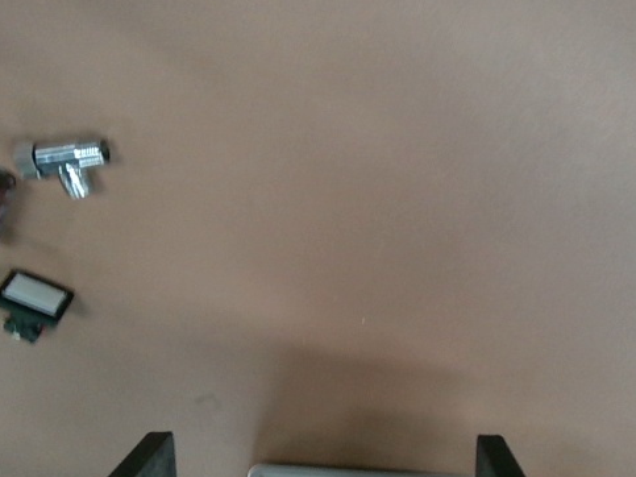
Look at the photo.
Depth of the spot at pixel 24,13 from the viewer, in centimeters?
33.6cm
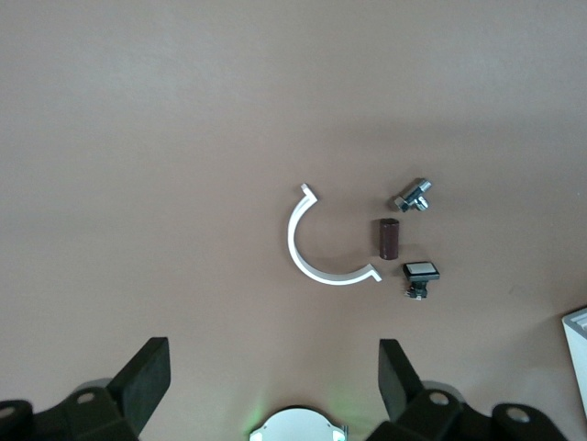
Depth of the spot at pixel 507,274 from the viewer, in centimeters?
60.5cm
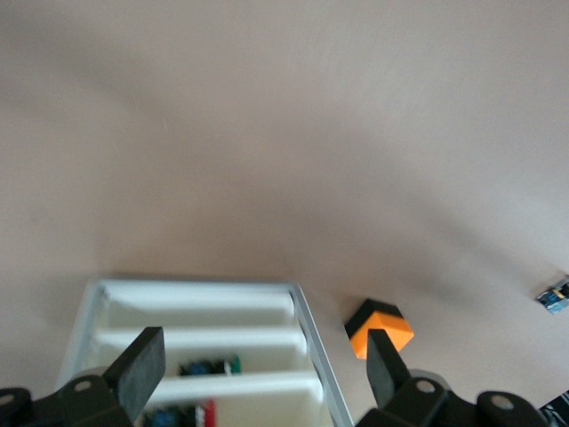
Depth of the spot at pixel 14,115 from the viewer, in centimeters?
32.9cm
